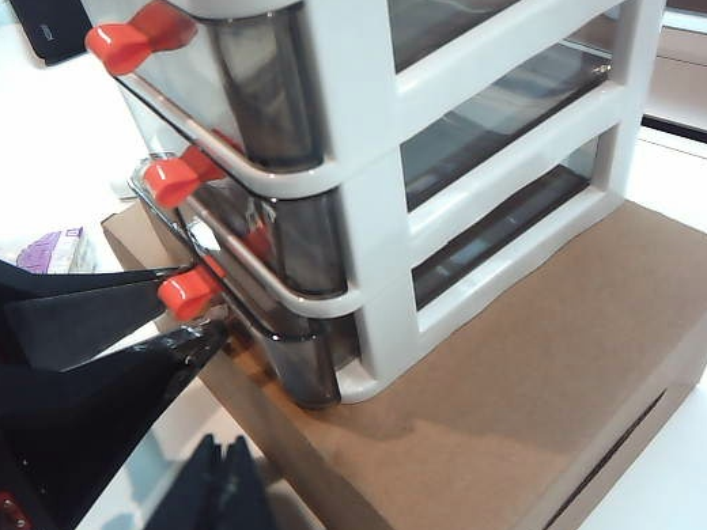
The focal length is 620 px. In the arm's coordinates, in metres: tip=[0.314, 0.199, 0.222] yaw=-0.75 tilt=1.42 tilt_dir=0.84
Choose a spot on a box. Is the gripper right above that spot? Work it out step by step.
Box: at (503, 436)
Going straight down, the gripper lands: below the picture
Error right in the picture ≈ 0.064 m
Error up in the picture ≈ 0.059 m
Picture right, in the arm's axes = (cos(yaw), sin(yaw)) = (cos(-0.75), sin(-0.75)) = (0.732, -0.682)
Picture up, in the arm's axes = (-sin(yaw), cos(yaw)) = (0.682, 0.732)
Move = error right · picture right + error up · picture up = 0.064 · (0.732, -0.682) + 0.059 · (0.682, 0.732) = (0.087, 0.000) m
Target = tip + move = (0.314, 0.199) + (0.087, 0.000) = (0.401, 0.199) m
Distance to move = √(0.087² + 0.000²) = 0.087 m
Lined up (within 0.02 m)? 0.087 ≥ 0.02, so no
